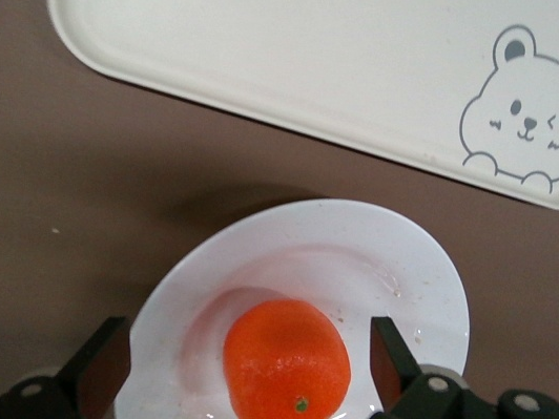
[request] what in-plane offset gets the end effector aligned with the cream bear-print tray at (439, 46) in the wrist cam view
Measure in centimetres. No need to be exact. Answer in a sentence.
[reply] Translate 11 cm right and 13 cm up.
[request] Looking at this wrist-camera photo, should the end effector go up or down to be pointed right at the orange? Tell me briefly.
[reply] Looks like down.
[request] How far do I shift left or right to line up with the white plate at (349, 256), in centimetres? No need to be exact. Tell me briefly.
[reply] Approximately 6 cm right.
[request] Along the approach vector, what's the offset from the TCP to the orange, in centimetres? No need to be exact. Tell me briefly.
[reply] 5 cm along the approach axis.
[request] Would you say the orange is left or right of the gripper? Tell me briefly.
[reply] Should be right.
[request] how far forward along the tool axis is the cream bear-print tray relative to the finger tips
Measure in centimetres. No need to be exact. Tell me briefly.
[reply] About 10 cm.
